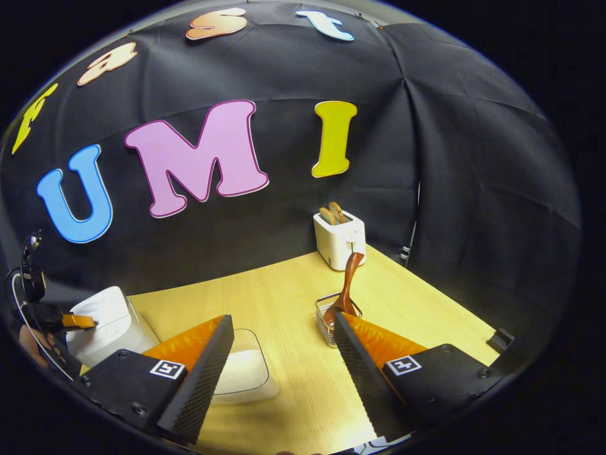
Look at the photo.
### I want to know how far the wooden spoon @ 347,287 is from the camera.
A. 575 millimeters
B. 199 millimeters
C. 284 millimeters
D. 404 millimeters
D. 404 millimeters

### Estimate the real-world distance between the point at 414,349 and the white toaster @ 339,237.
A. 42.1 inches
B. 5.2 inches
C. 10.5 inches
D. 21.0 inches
D. 21.0 inches

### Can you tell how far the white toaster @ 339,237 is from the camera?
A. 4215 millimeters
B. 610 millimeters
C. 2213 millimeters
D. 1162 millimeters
B. 610 millimeters

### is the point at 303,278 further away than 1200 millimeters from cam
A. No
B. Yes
A. No

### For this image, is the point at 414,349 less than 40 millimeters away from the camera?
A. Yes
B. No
B. No

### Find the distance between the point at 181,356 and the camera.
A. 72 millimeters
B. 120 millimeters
A. 72 millimeters

